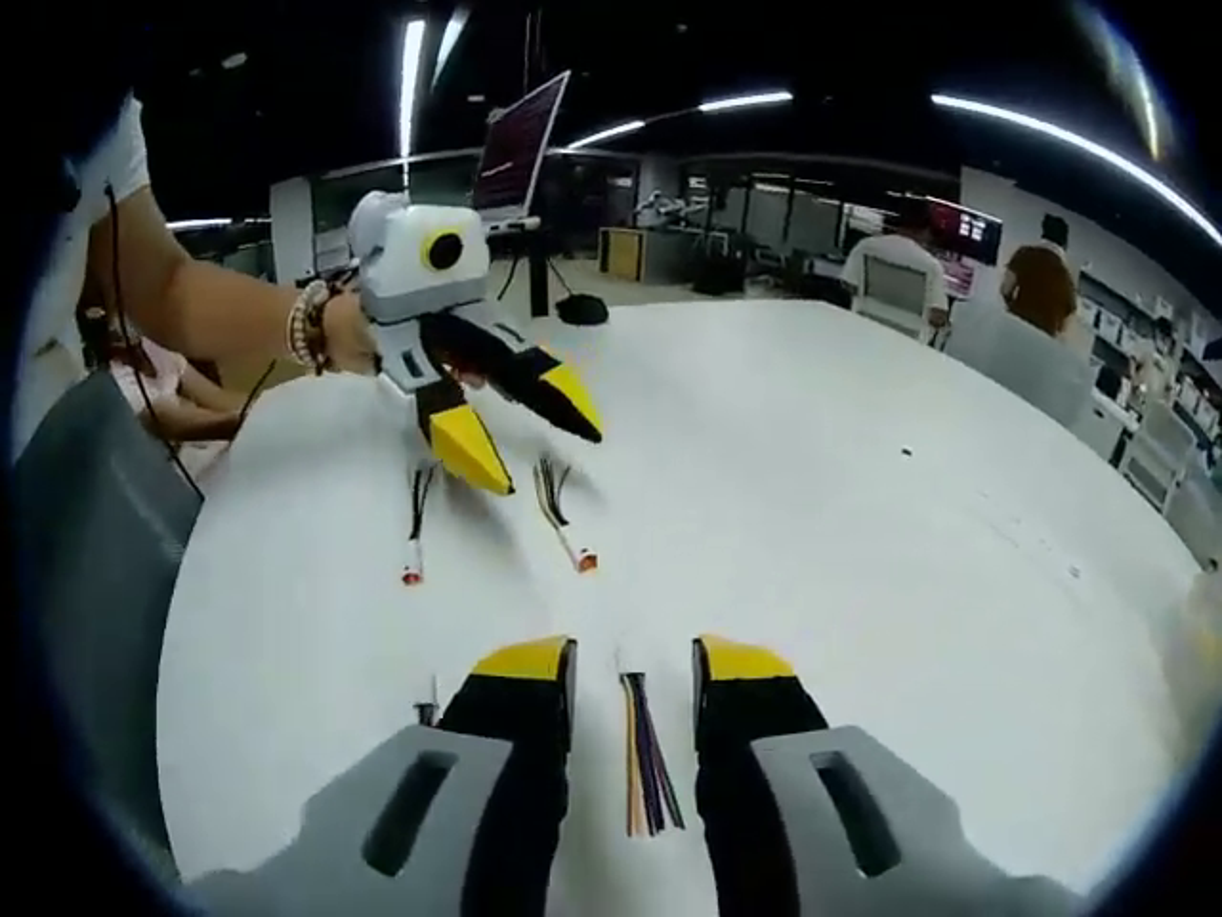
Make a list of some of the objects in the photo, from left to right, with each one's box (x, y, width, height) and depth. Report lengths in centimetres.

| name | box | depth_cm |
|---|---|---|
| beaded bracelet | [286, 281, 46, 93] | 20.1 |
| multicolored wire bundle | [401, 462, 34, 123] | 25.2 |
| computer monitor | [472, 71, 97, 153] | 50.5 |
| multicolored wire bundle | [533, 455, 65, 118] | 25.6 |
| multicolored wire bundle | [621, 672, 64, 165] | 10.6 |
| white office chair | [852, 256, 76, 86] | 161.5 |

